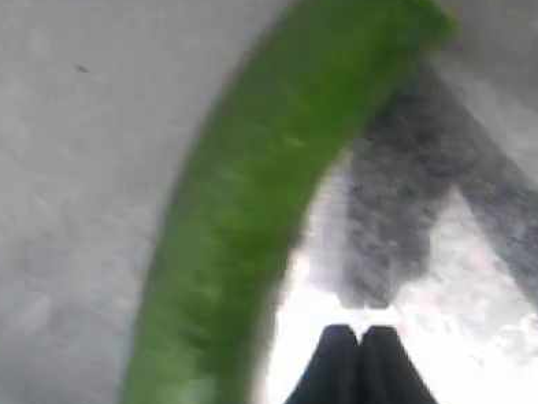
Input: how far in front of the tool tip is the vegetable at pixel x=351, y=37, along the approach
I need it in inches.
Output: 0.8 in
